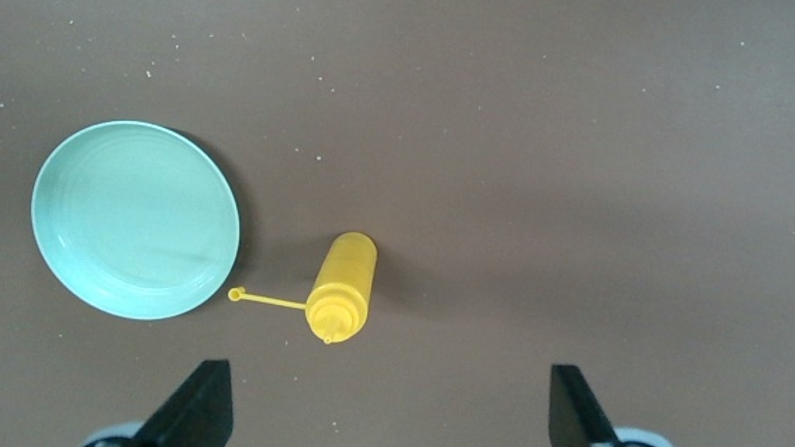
- Width across the mint-green plate @ (135, 217), please. No need to be exact. Say it as you would aloud.
- Twenty centimetres.
